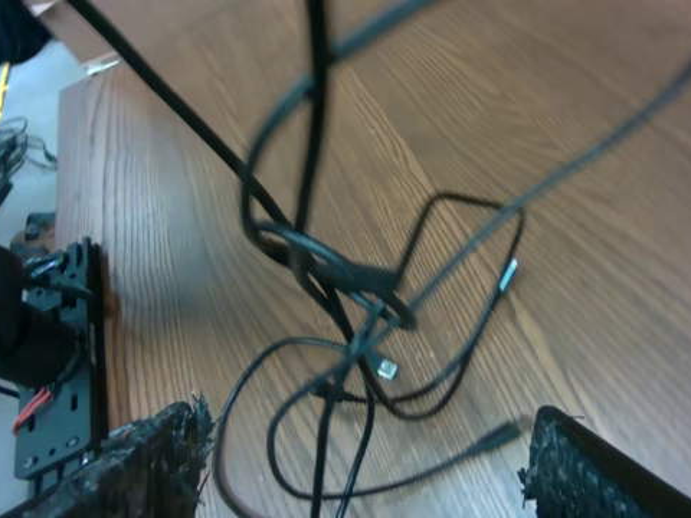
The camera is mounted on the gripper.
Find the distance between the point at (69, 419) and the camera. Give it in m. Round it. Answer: approx. 0.41 m
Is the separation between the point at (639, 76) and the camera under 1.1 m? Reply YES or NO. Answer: YES
